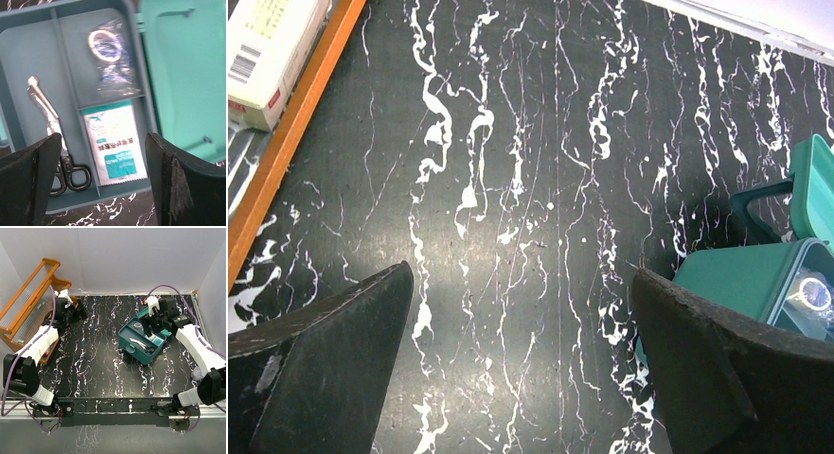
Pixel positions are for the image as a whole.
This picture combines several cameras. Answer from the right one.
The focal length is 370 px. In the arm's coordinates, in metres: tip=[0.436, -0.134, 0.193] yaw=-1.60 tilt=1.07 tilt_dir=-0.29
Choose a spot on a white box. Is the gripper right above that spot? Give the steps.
White box: at (271, 47)
Where the gripper would land: (433, 280)
Error right in the image ≈ -0.116 m
Error up in the image ≈ 0.139 m
Image right, in the arm's axes = (cos(yaw), sin(yaw)) = (cos(-1.60), sin(-1.60)) = (-0.029, -1.000)
Image up, in the arm's axes = (-sin(yaw), cos(yaw)) = (1.000, -0.029)
Move = error right × image right + error up × image up = -0.116 × (-0.029, -1.000) + 0.139 × (1.000, -0.029) = (0.142, 0.112) m
Goal = tip + move = (0.436, -0.134) + (0.142, 0.112) = (0.578, -0.022) m
Length of the move = √(0.142² + 0.112²) = 0.181 m
Lined up (within 0.02 m)? 0.181 ≥ 0.02, so no
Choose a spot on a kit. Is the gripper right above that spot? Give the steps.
Kit: at (744, 278)
Where the gripper would land: (433, 280)
Error right in the image ≈ 0.252 m
Error up in the image ≈ 0.000 m
Image right, in the arm's axes = (cos(yaw), sin(yaw)) = (cos(-1.60), sin(-1.60)) = (-0.029, -1.000)
Image up, in the arm's axes = (-sin(yaw), cos(yaw)) = (1.000, -0.029)
Move = error right × image right + error up × image up = 0.252 × (-0.029, -1.000) + 0.000 × (1.000, -0.029) = (-0.007, -0.252) m
Goal = tip + move = (0.436, -0.134) + (-0.007, -0.252) = (0.429, -0.386) m
Length of the move = √((-0.007)² + (-0.252)²) = 0.252 m
Lined up (within 0.02 m)? 0.252 ≥ 0.02, so no
